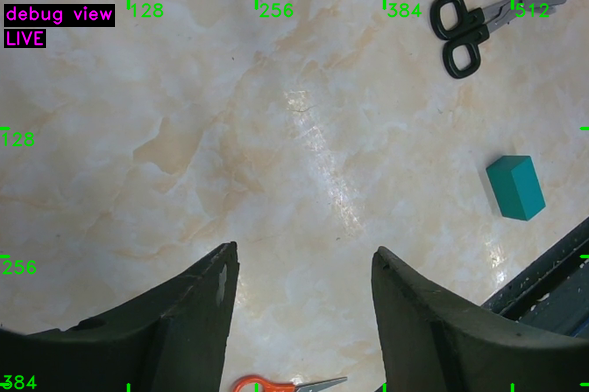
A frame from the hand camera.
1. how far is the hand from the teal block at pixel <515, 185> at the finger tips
23.6 centimetres
